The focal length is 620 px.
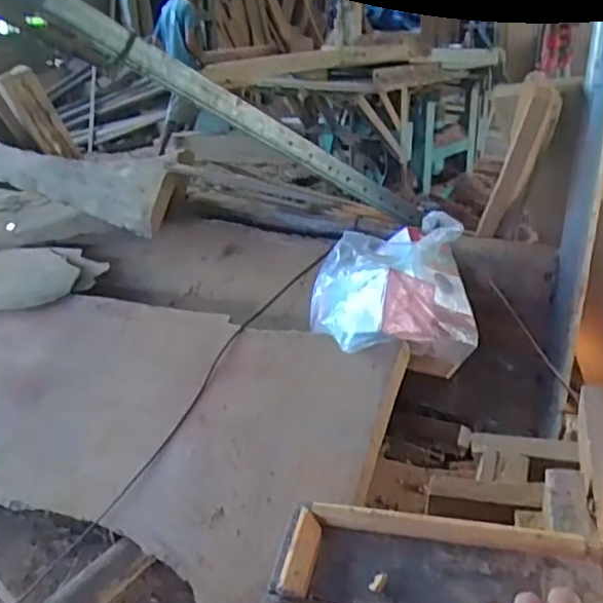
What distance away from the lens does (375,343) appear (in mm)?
1119

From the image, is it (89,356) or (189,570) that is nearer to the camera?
(189,570)

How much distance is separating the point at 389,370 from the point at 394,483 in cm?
40.4

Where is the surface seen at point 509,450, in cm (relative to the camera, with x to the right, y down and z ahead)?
(25.9, 18.6, 77.5)

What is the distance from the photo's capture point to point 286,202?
1.714 m

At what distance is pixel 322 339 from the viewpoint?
1.173 m

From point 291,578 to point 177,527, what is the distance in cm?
65.5

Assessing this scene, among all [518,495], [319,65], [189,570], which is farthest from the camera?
[319,65]

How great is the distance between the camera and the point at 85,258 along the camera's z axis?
165.6 centimetres

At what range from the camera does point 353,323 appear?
112.5 cm

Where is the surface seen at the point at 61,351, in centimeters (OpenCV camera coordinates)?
(-55.4, 11.6, 142.6)

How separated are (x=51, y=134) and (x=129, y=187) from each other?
3.620 ft

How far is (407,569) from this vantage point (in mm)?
487

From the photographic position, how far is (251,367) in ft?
3.866

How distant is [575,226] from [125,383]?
0.991 metres

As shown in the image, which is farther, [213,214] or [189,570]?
[213,214]

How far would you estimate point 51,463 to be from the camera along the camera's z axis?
1.270 meters

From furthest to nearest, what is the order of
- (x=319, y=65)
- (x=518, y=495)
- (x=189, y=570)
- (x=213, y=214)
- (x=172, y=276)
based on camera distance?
(x=319, y=65)
(x=213, y=214)
(x=172, y=276)
(x=189, y=570)
(x=518, y=495)

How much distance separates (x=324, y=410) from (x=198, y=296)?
0.599 metres

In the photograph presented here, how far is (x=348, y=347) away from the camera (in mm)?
1124

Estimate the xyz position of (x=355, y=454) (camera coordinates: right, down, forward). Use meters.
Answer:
(0.092, 0.259, 1.049)

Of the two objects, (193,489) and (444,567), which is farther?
(193,489)

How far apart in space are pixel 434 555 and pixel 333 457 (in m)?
0.567
